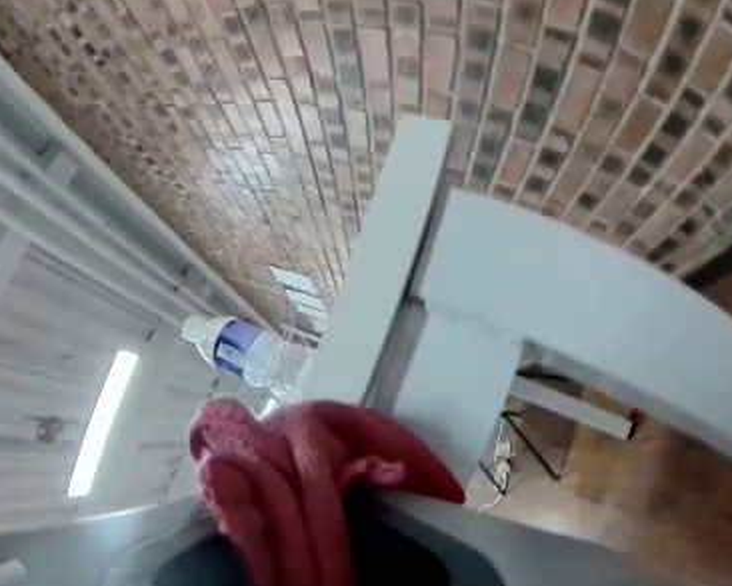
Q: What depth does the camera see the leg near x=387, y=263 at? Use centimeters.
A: 11.4 centimetres.
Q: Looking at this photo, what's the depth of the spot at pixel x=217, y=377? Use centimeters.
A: 356.4 centimetres.
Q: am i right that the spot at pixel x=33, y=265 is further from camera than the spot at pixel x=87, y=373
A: Nope.
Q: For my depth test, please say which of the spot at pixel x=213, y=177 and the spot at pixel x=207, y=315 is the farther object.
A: The spot at pixel x=207, y=315.
